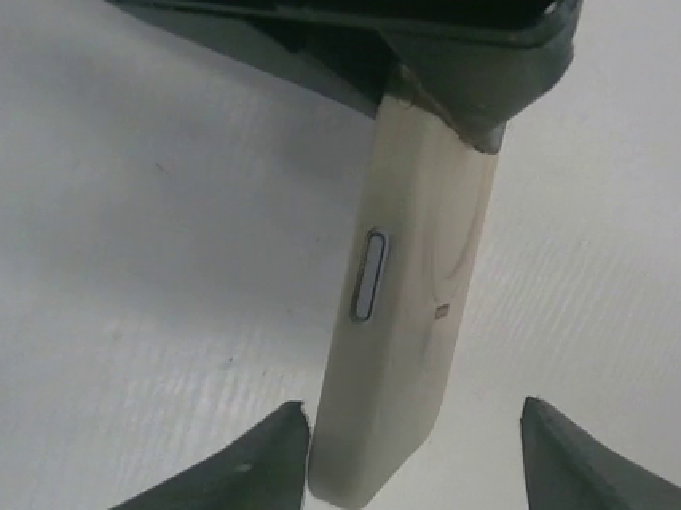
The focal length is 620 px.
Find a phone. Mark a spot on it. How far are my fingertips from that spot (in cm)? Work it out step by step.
Where the fingertips would meet: at (413, 415), depth ≈ 14.9 cm
Phone: at (429, 180), depth ≈ 11.7 cm
Ahead = object depth - fingertip depth = 11.7 - 14.9 = -3.2 cm
Right of the fingertips ≈ 0.3 cm
Down from the fingertips ≈ -4.8 cm
Total distance = √(ahead² + right² + down²) = √((-3.2)² + 0.3² + (-4.8)²) = 5.8 cm
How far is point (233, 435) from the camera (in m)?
0.221
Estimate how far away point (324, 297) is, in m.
0.216
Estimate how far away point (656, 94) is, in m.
0.235
